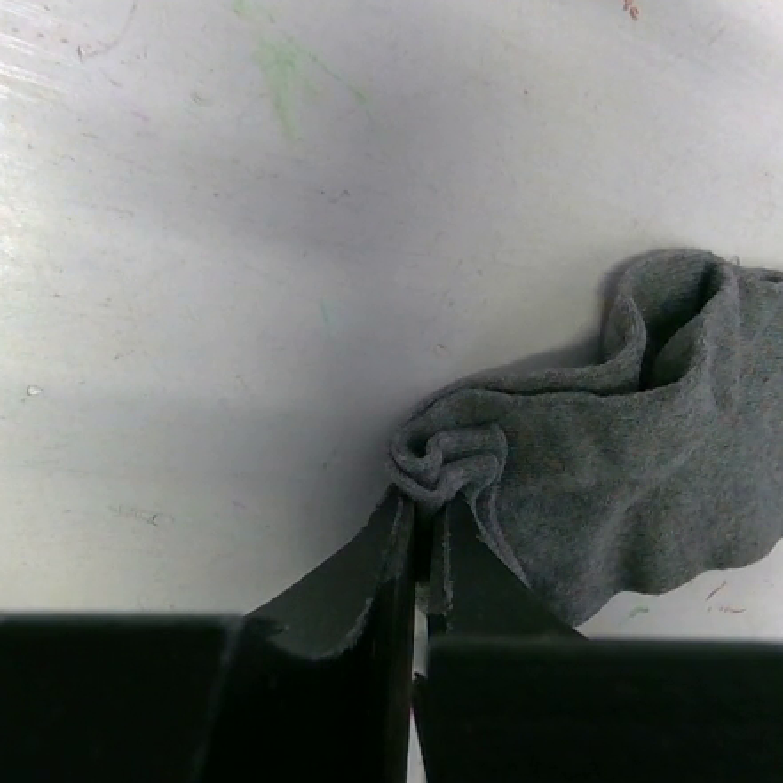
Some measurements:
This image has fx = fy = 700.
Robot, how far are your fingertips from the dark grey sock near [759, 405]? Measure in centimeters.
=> approximately 9.6 centimetres
